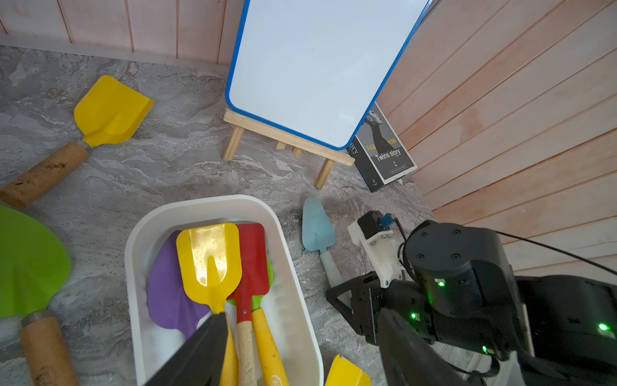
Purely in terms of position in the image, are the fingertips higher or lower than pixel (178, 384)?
higher
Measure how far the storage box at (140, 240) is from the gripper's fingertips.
20.5 centimetres
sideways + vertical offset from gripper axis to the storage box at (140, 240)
left: 16.4 centimetres, then down: 4.7 centimetres
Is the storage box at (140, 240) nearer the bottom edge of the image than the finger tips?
no
